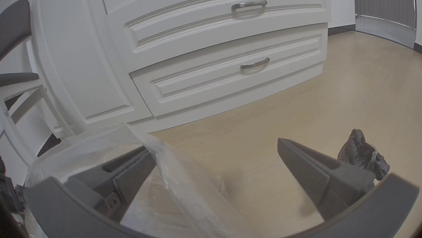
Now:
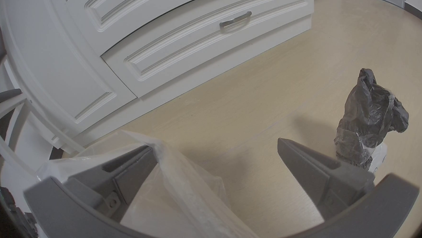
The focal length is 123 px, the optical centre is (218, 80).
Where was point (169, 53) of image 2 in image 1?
[192, 84]
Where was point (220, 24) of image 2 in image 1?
[241, 67]
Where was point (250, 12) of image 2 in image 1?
[268, 59]
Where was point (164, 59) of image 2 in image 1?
[187, 88]
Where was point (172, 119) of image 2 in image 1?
[183, 143]
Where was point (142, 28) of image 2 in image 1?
[173, 58]
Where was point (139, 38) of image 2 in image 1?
[168, 66]
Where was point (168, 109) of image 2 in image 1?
[180, 133]
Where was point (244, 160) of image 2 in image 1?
[246, 191]
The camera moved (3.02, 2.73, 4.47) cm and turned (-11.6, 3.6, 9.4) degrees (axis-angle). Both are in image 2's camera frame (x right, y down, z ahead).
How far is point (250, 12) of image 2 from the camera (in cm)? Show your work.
Same point in image 1: (268, 59)
Lens distortion: too large to triangulate
Depth: about 33.8 cm
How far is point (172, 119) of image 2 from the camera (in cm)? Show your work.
Same point in image 1: (183, 143)
Lens distortion: too large to triangulate
Depth: about 36.8 cm
